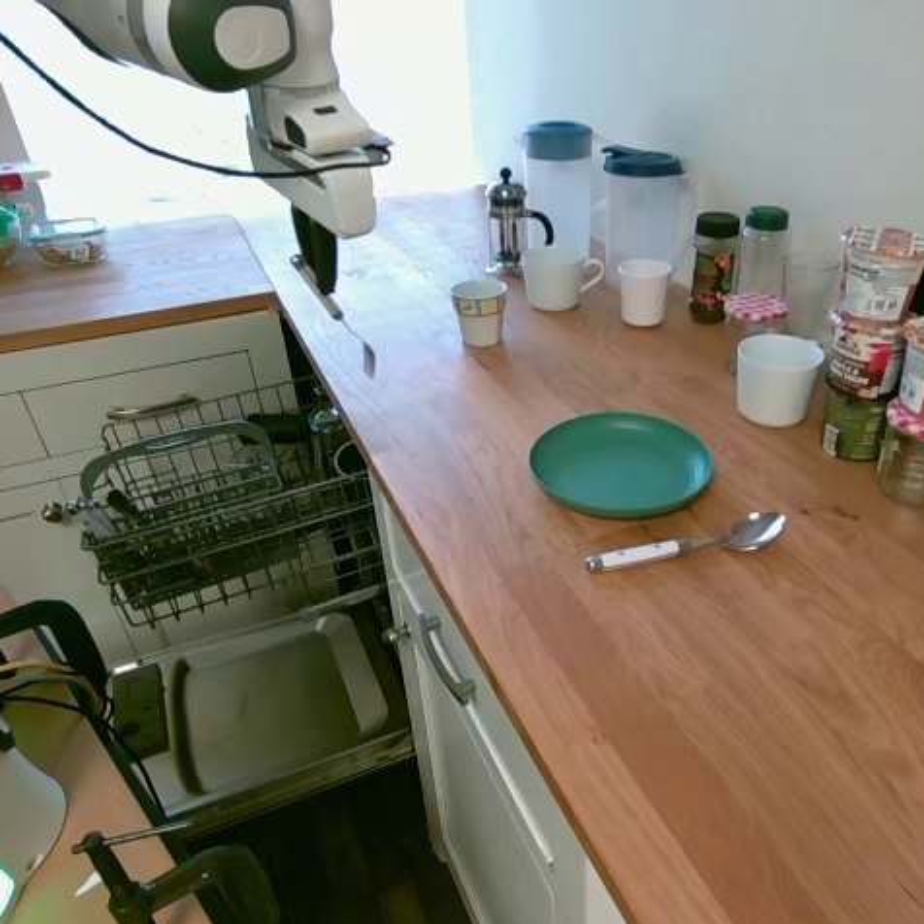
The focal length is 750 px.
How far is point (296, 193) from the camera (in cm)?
75.8
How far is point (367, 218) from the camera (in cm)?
72.8
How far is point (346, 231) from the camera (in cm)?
72.2
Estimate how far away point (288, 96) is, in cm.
68.0
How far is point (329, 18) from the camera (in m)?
0.672
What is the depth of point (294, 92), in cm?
67.9
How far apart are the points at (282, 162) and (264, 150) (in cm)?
3.9
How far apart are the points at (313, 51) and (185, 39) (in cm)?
12.5
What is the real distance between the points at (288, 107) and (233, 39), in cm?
8.7
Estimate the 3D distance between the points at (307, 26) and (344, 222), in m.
0.163
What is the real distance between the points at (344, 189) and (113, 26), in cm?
20.6
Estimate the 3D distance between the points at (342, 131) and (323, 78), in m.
0.055
